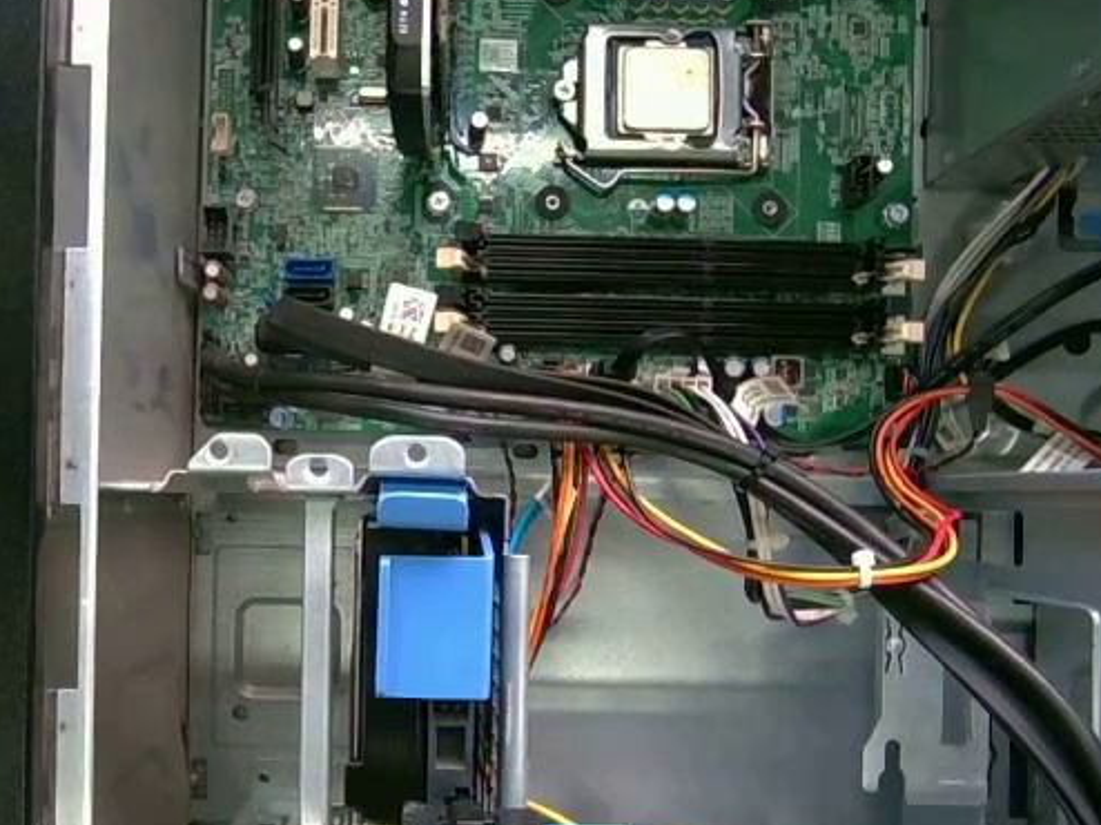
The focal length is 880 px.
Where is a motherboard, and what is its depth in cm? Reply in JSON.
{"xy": [547, 159], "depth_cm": 30.3}
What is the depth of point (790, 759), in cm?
31.8
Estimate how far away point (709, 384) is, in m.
0.280
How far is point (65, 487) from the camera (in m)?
0.151
